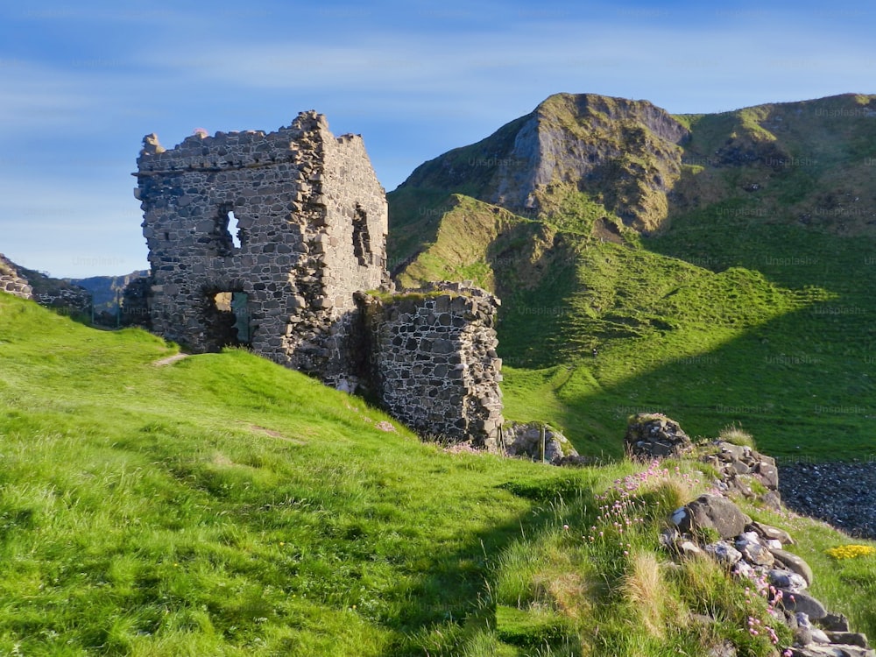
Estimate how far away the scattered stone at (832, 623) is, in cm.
535.5
